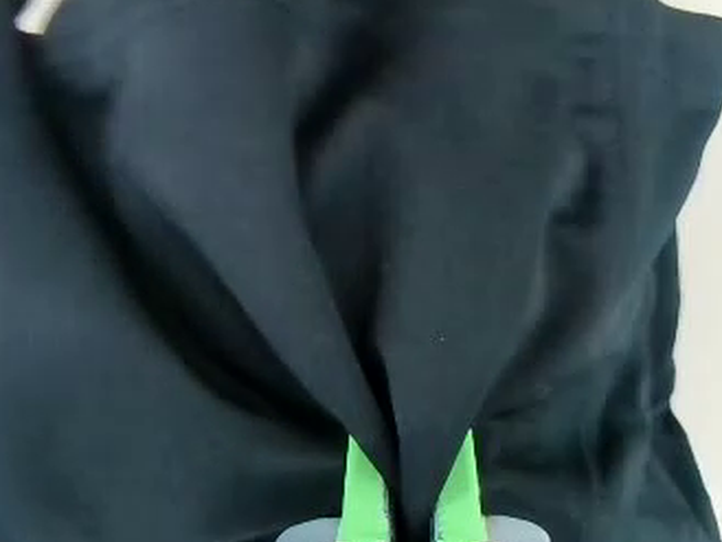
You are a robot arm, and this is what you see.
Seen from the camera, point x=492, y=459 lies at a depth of fifteen centimetres.
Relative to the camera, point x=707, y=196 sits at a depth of twenty-seven centimetres.
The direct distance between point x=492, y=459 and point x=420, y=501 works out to three centimetres.
